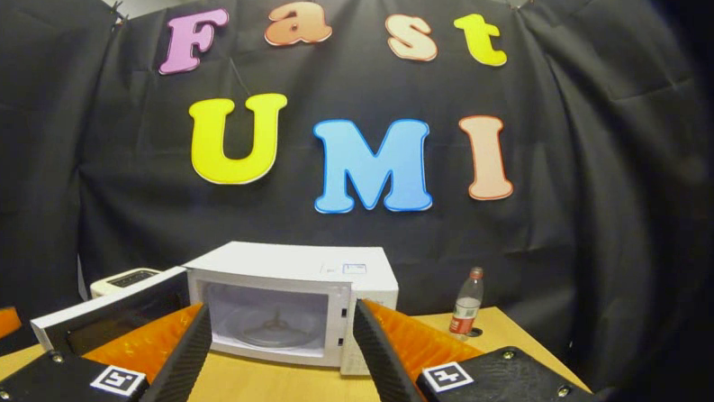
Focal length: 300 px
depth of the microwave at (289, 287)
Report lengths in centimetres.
47.0 cm
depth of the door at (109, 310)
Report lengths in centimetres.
24.6 cm
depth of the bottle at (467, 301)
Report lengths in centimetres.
60.9 cm
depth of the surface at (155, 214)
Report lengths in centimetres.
76.9 cm
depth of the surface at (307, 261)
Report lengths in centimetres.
59.4 cm
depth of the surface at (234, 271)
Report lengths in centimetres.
47.6 cm
